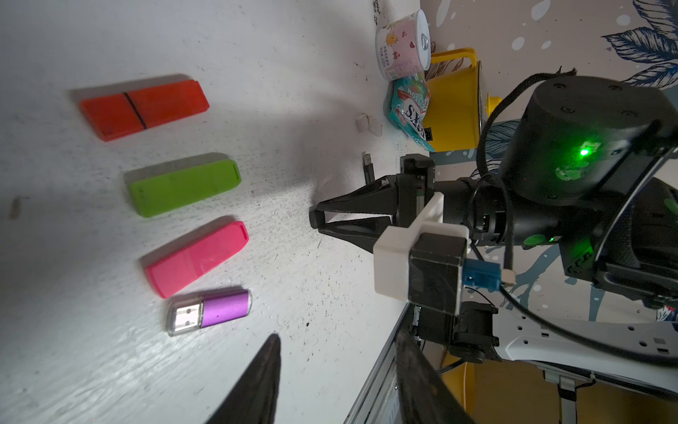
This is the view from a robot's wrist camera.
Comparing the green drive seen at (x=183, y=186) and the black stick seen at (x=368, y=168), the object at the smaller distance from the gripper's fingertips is the green drive.
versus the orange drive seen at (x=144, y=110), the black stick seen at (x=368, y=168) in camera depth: farther
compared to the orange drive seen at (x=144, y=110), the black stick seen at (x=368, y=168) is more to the right in this shot.
